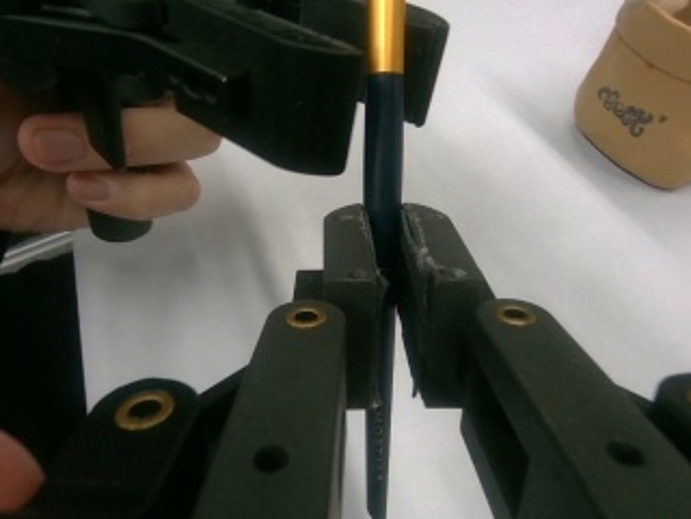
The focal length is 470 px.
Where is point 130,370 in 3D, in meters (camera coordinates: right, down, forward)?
(-0.095, 0.049, 0.208)

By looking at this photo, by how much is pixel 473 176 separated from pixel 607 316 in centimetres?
9.9

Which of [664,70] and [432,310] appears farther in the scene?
[664,70]

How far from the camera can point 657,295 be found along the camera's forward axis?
0.199m

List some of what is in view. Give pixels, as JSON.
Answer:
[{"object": "slim makeup brush", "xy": [381, 184]}]

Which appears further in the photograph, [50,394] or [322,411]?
[50,394]

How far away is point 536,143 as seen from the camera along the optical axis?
26.3cm

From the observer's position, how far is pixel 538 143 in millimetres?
263

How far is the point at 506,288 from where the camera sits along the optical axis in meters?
0.210

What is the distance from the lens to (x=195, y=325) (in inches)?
8.59

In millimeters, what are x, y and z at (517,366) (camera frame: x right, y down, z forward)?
(23, 14, 63)

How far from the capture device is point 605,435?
1.97 inches

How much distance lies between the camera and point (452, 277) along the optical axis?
0.077 meters

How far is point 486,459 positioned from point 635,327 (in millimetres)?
155

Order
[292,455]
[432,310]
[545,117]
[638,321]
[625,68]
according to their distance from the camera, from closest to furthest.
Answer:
[292,455] → [432,310] → [638,321] → [625,68] → [545,117]

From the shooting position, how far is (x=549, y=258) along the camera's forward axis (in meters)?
0.217

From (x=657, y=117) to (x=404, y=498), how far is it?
0.641 feet

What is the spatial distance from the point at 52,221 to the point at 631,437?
0.212 metres
